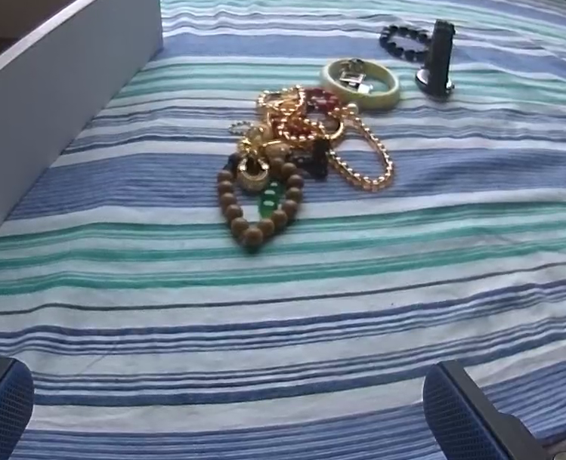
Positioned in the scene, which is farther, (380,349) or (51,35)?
(51,35)

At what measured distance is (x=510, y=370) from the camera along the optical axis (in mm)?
242

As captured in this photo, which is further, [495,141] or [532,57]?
[532,57]

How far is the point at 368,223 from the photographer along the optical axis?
1.004 feet

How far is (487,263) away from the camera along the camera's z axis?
29.3 cm

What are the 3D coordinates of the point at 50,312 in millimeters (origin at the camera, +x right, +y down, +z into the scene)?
(-130, 47, 236)

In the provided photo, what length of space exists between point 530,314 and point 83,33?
0.374 metres

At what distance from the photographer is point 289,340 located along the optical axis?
0.245 meters

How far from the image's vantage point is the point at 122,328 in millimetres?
238

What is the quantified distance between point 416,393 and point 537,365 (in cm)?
8.5

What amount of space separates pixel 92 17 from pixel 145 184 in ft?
0.472

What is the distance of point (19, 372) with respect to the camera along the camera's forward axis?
9.7cm

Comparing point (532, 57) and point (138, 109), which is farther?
point (532, 57)

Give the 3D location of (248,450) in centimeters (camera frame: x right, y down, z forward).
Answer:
(-1.4, 10.4, 20.3)

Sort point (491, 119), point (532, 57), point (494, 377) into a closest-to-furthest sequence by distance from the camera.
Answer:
point (494, 377)
point (491, 119)
point (532, 57)

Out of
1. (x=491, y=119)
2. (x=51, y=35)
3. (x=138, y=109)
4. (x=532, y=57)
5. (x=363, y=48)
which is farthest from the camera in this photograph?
(x=532, y=57)

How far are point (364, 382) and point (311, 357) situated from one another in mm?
31

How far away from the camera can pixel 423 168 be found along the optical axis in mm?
345

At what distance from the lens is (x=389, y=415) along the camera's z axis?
0.221 m

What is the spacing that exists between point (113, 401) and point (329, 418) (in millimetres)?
108

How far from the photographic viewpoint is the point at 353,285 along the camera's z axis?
27.3 centimetres

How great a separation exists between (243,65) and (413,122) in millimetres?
166

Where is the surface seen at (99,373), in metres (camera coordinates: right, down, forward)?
(-0.093, 0.075, 0.219)
